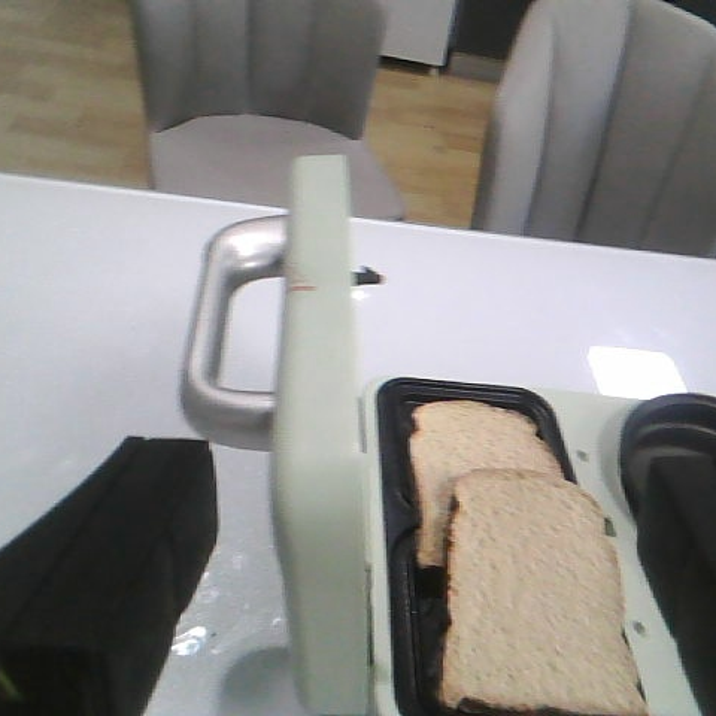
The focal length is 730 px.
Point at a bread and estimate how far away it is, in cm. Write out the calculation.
Pixel: (536, 604)
Edges: (449, 588), (620, 595)
Apparent span = √((620 - 449)² + (595 - 588)²) = 171 px
Physical span ≈ 9.9 cm
Distance = focal length × physical span / apparent span = 730 × 9.9 / 171 = 42.3 cm
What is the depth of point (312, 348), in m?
0.282
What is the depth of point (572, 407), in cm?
55.8
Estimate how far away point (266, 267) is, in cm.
35.3
